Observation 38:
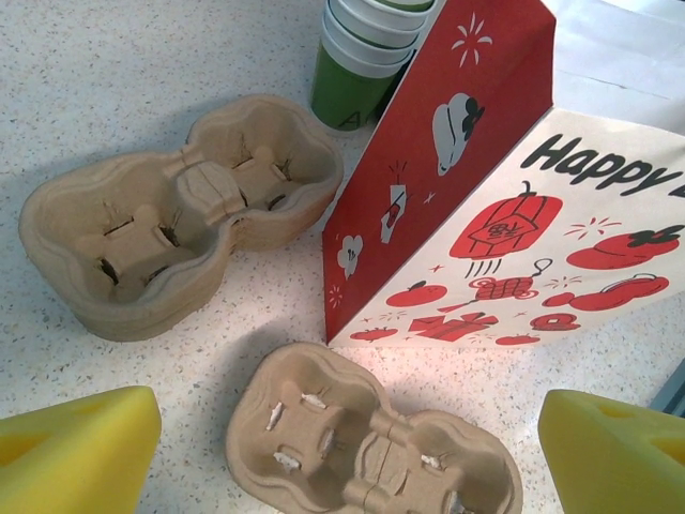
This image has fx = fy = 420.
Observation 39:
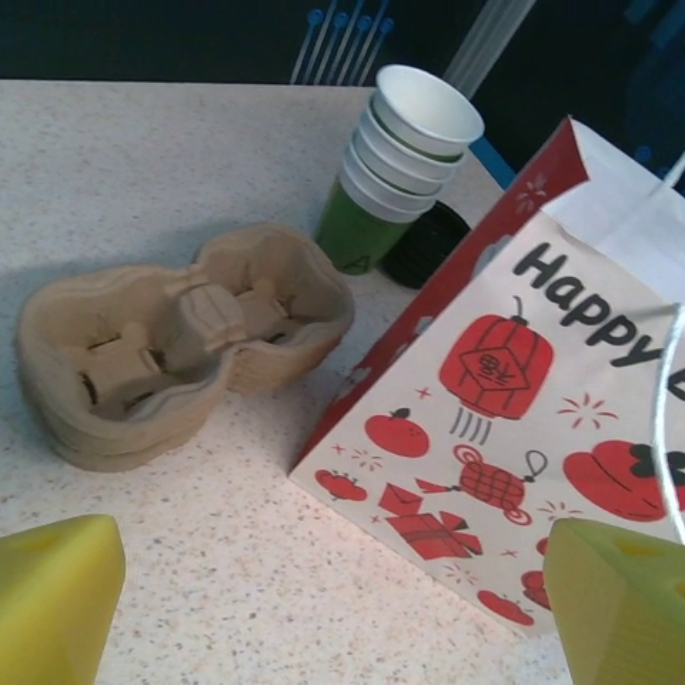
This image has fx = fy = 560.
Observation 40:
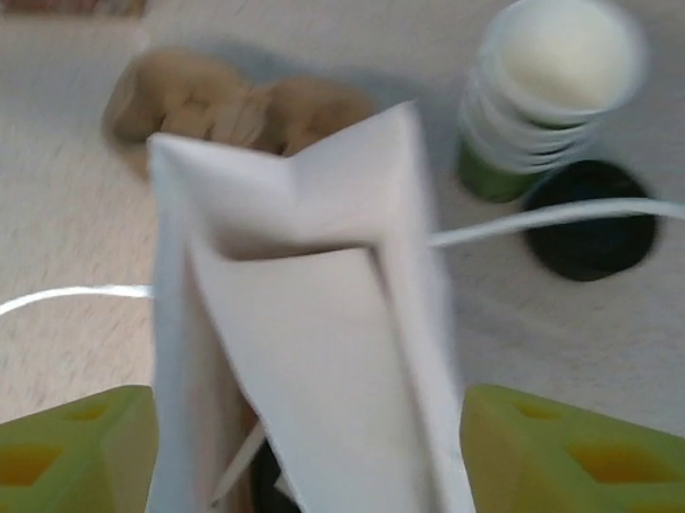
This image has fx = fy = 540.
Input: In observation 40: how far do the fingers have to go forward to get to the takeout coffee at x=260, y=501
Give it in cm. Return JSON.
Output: {"answer_cm": 12.6}
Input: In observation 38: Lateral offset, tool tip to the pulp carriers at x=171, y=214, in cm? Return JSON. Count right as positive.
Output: {"right_cm": -12.2}
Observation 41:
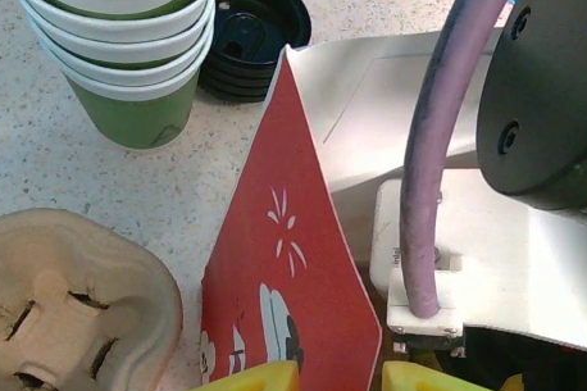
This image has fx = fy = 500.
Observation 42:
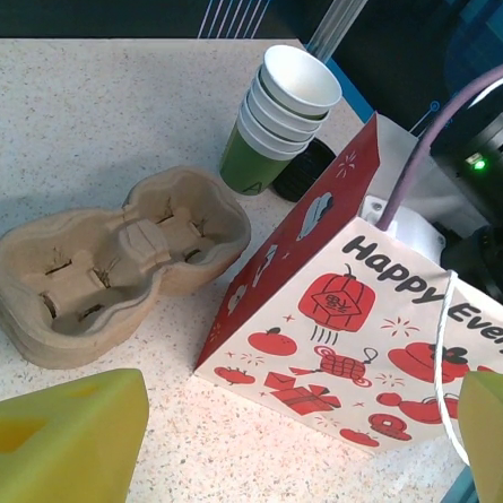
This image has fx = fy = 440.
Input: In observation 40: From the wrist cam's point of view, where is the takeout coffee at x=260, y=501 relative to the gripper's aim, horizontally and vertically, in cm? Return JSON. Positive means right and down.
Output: {"right_cm": -2.4, "down_cm": 20.4}
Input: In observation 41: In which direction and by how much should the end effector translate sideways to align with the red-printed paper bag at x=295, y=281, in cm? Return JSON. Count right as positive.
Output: {"right_cm": -1.1}
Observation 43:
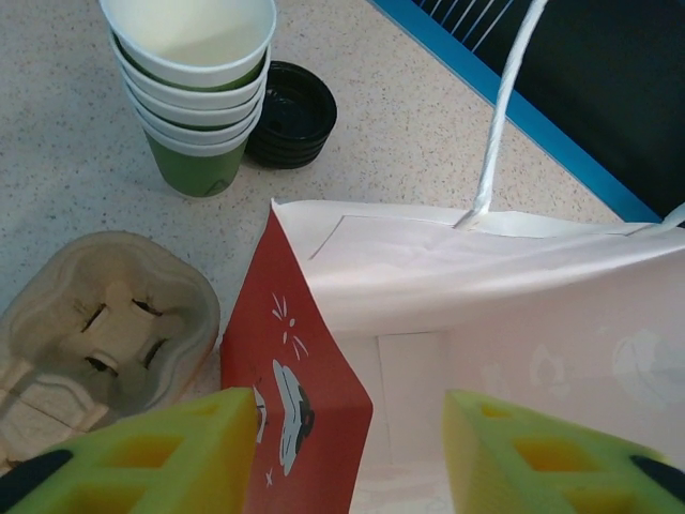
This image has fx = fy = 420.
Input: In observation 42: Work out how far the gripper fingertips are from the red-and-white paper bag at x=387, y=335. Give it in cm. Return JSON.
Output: {"answer_cm": 21.8}
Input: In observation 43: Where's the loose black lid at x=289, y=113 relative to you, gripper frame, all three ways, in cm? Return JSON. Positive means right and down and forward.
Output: {"right_cm": -5.6, "down_cm": -1.7, "forward_cm": 33.1}
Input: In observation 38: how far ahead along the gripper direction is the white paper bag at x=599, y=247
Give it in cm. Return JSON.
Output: {"answer_cm": 12.4}
